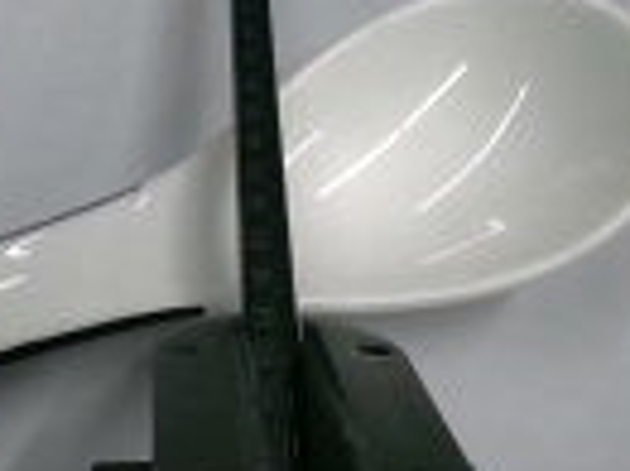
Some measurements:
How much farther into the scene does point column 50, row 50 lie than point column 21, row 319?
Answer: 40 mm
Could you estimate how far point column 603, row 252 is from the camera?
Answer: 152 mm
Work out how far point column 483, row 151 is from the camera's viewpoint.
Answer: 142 mm
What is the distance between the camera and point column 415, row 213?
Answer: 136 mm
